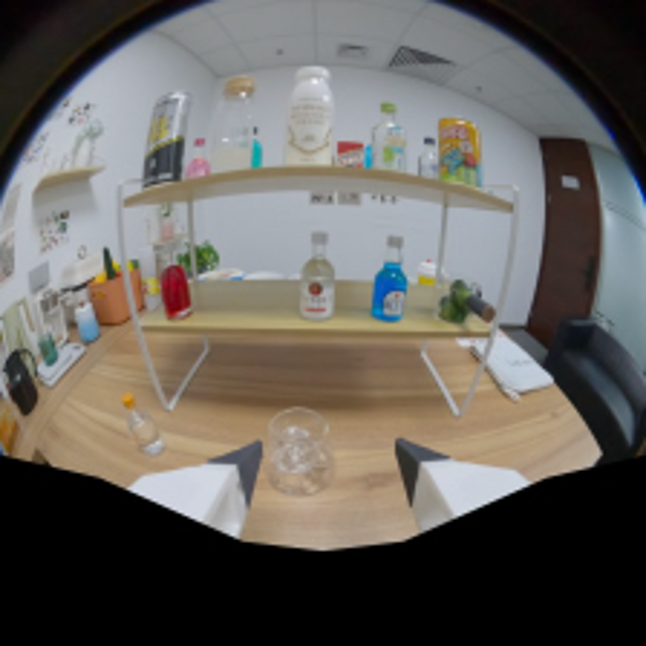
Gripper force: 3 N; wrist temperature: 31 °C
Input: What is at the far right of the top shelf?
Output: A colorful drink can.
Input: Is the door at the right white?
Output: No, it's dark brown.
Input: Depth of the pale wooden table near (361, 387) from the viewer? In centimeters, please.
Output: Around 42.9 cm
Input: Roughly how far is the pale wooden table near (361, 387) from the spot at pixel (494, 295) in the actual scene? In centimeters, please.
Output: Around 251.9 cm
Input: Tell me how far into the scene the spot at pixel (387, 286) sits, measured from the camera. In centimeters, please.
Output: Around 27.8 cm
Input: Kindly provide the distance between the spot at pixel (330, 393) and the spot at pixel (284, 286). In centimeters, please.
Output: Around 19.5 cm
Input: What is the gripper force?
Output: The gripper force is 3 N.
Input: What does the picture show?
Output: A fisheye view of a wooden table with a two-tier shelf of bottles and cans, a clear glass in front, and two gripper fingers at the bottom.
